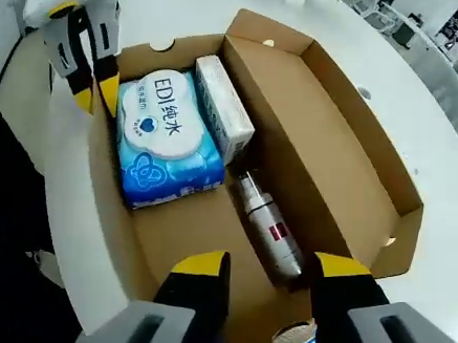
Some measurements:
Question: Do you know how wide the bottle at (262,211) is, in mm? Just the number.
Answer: 28

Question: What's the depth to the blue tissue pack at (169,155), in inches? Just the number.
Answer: 7.0

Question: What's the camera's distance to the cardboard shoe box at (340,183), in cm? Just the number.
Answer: 19.9

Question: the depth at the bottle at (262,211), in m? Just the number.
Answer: 0.214

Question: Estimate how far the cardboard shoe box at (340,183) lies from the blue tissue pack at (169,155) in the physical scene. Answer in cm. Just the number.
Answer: 15.7

